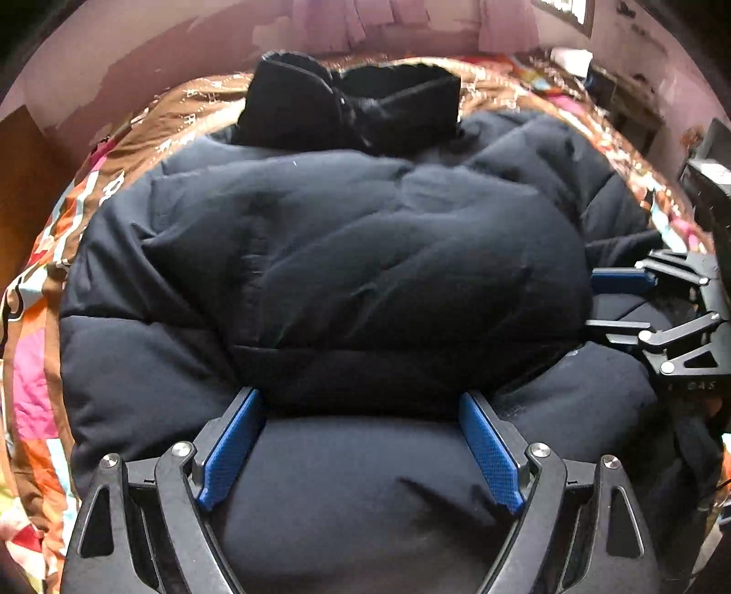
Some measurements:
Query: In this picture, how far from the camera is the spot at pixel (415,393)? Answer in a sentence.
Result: From the viewpoint of this photo, the spot at pixel (415,393) is 0.11 meters away.
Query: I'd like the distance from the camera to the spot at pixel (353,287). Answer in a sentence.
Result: The image puts the spot at pixel (353,287) at a depth of 0.10 meters.
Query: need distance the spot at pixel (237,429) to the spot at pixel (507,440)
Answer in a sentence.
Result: From the spot at pixel (237,429) to the spot at pixel (507,440) it is 0.09 meters.
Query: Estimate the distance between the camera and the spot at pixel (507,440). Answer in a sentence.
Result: Looking through the camera, the spot at pixel (507,440) is about 0.08 meters away.
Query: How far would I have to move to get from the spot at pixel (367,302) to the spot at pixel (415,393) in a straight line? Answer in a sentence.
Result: The spot at pixel (367,302) and the spot at pixel (415,393) sit about 0.04 meters from each other.
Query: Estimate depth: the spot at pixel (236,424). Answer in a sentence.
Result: The depth of the spot at pixel (236,424) is 0.09 meters.
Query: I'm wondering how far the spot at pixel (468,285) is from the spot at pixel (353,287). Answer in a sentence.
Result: Between the spot at pixel (353,287) and the spot at pixel (468,285), the distance is 0.04 meters.
